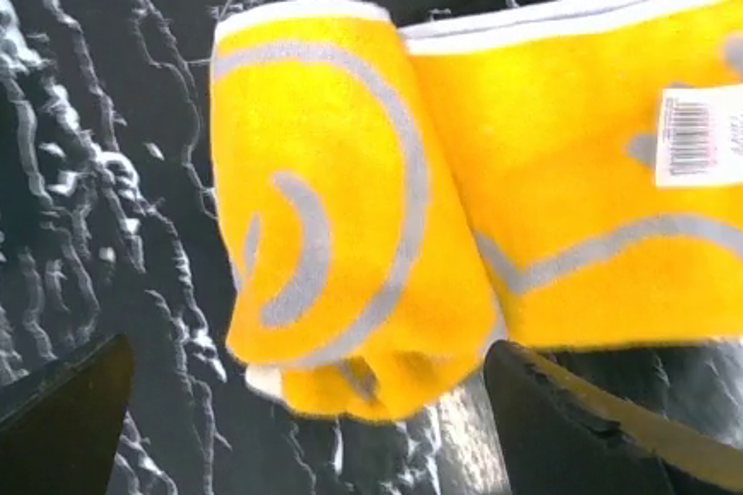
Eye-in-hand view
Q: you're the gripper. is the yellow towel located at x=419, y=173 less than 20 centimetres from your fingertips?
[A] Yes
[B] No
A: A
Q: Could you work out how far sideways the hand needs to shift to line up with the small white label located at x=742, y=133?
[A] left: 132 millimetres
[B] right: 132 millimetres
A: B
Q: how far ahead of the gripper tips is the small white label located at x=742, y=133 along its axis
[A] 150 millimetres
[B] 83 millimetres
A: B
